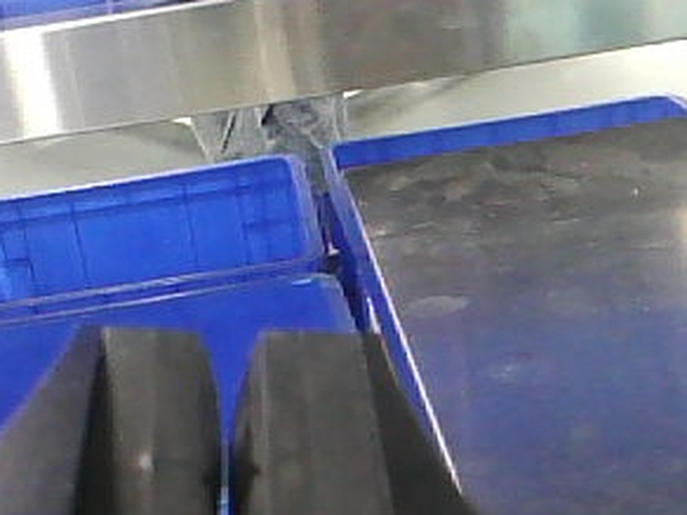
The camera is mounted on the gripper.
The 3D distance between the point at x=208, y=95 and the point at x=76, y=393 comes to 51 cm.
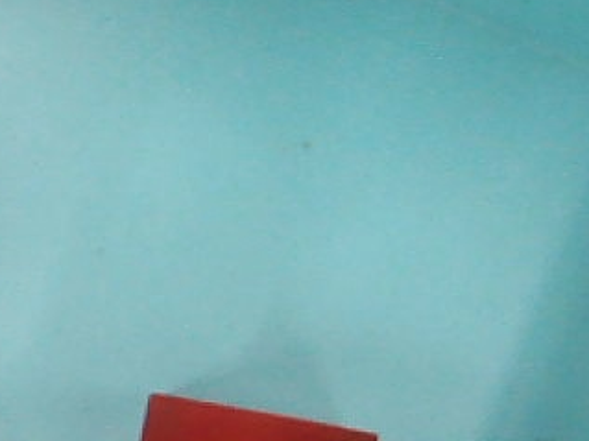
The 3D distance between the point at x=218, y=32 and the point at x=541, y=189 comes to 7 cm.
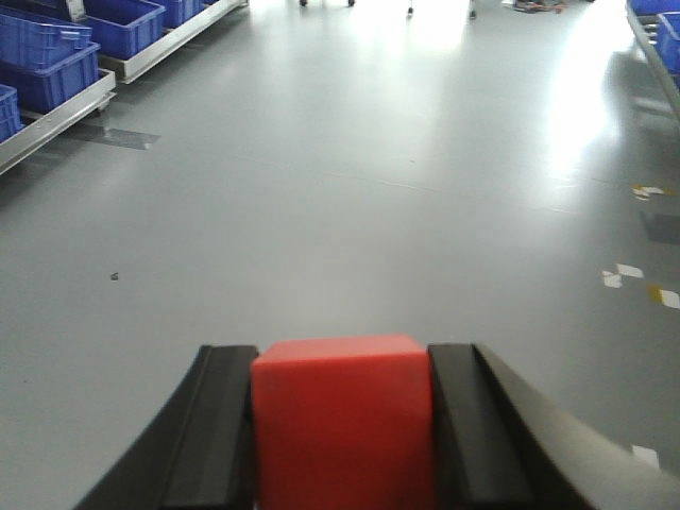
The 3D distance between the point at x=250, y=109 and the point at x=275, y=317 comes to 136 cm.
